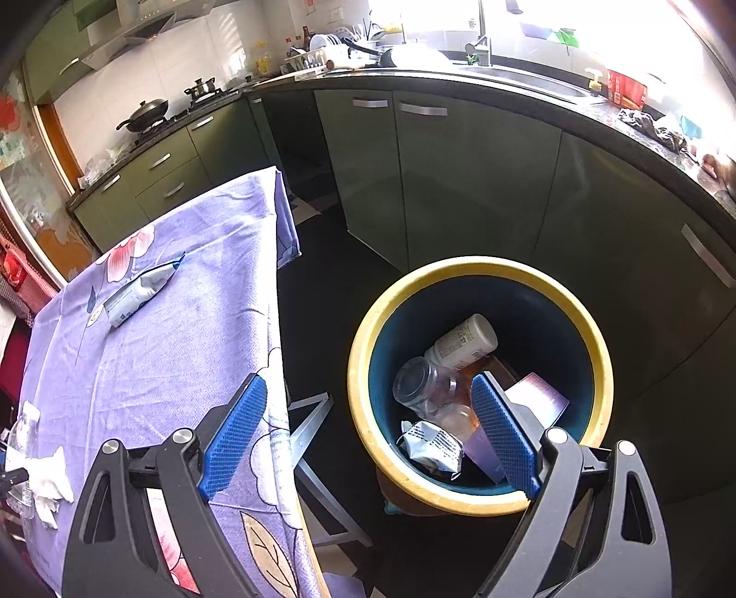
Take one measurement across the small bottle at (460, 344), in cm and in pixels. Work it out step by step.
Physical span ≈ 4.5 cm
Opposite edges: (450, 330), (473, 363)
Span in pixels = √((473 − 450)² + (363 − 330)²) = 40 px
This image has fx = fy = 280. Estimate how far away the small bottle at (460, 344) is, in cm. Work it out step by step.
Depth = focal length × physical span / span in pixels = 280 × 4.5 / 40 = 31.5 cm
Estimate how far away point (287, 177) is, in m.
1.50
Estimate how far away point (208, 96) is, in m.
1.26
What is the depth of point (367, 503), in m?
0.67
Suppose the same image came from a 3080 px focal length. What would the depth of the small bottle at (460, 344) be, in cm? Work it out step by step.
Depth = focal length × physical span / span in pixels = 3080 × 4.5 / 40 = 346.5 cm
